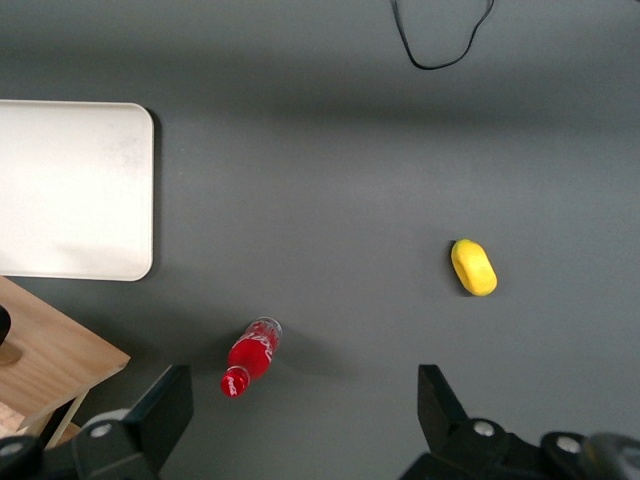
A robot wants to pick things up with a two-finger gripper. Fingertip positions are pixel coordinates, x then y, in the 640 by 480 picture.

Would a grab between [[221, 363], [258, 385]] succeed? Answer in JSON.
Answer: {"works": true}

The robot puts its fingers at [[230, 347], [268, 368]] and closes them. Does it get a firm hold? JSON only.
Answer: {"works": false, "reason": "slips"}

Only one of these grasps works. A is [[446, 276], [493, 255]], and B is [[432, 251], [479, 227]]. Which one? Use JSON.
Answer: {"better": "A", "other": "slips"}

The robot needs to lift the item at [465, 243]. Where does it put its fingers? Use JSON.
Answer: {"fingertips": [[446, 277], [497, 261]]}

